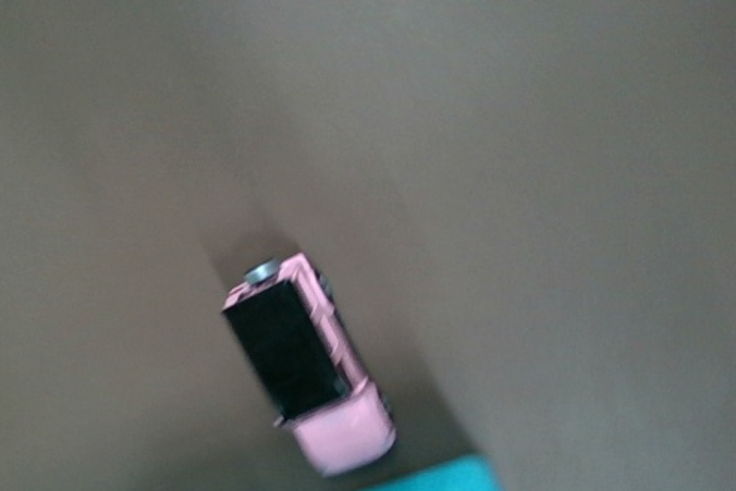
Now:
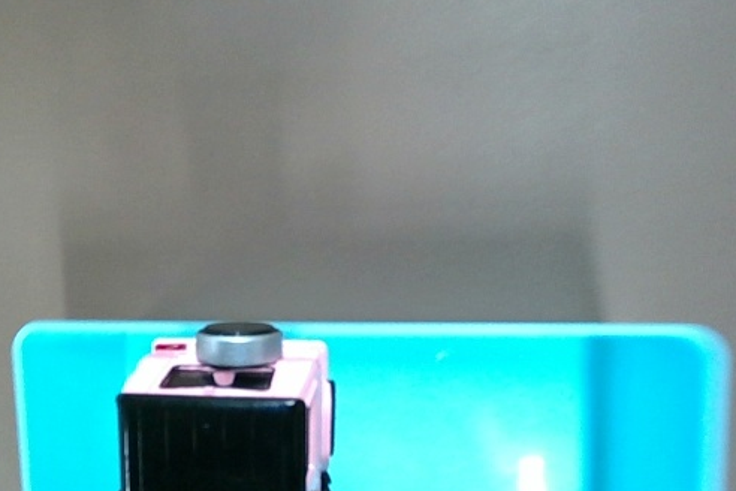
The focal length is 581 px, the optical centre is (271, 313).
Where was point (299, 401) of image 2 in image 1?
moved
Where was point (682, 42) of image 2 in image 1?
[437, 201]
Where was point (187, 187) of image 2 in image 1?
[82, 454]
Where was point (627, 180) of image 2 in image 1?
[443, 331]
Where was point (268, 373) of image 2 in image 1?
moved
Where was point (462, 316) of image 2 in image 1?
[355, 488]
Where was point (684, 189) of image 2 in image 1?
[494, 323]
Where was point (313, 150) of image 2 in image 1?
[170, 391]
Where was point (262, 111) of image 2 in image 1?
[114, 372]
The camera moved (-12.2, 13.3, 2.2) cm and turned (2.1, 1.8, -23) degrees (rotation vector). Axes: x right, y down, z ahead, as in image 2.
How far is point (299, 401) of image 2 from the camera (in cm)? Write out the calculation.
In image 1: it moved, so can't triangulate
Depth by eye ≈ 12.4 cm
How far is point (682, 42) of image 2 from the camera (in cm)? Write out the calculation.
In image 1: (437, 201)
Lens distortion: small
With the camera's turn undone = (437, 201) rotated by (-2.1, -1.8, 23) degrees = (443, 292)
Parallax in y = 292 − 42 = 250 px
Pixels from centre = 292 − 313 = -21 px
Depth = (focal length × move down − pixels from centre × move ahead) / parallax = (581 × 13.3 − (-21) × 2.2) / 250 = (7727.3 − (-46.2)) / 250 = 7773.5 / 250 = 31.1 cm
